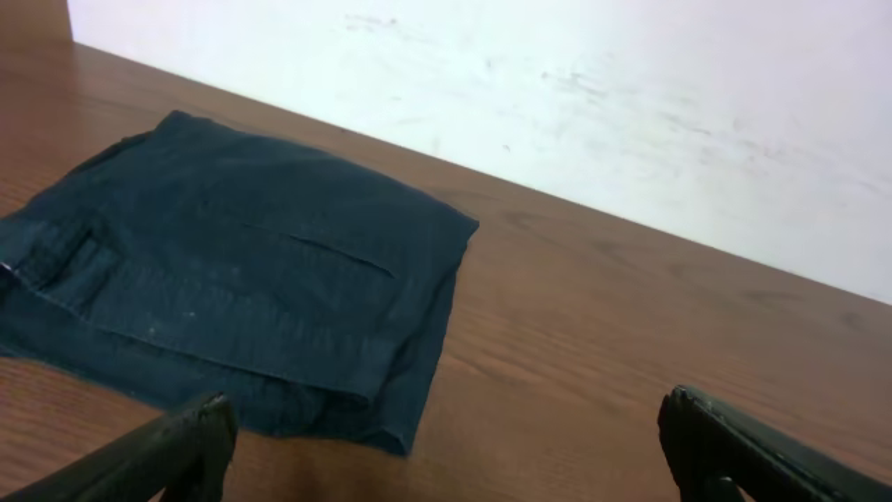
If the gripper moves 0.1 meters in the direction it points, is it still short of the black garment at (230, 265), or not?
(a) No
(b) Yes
b
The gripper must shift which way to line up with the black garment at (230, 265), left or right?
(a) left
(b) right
a
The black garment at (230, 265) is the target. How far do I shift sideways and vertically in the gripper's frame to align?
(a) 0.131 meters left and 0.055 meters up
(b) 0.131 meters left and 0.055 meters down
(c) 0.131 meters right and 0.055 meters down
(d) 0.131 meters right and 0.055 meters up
b
